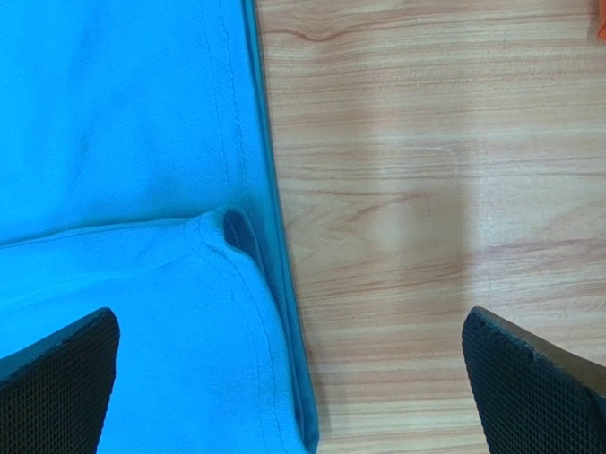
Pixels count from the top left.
* **the point at (410, 294) observed depth (inches):** 9
* **the point at (410, 294) ↔ the point at (480, 201) distance (inches):** 2
* **depth at the point at (480, 201) (inches):** 9
* **camera range gap the point at (598, 129) over the point at (94, 362) (inches):** 3
* **camera range to the point at (306, 99) (inches):** 9
* **the point at (445, 301) depth value (inches):** 9
* **the point at (442, 148) camera distance (inches):** 9
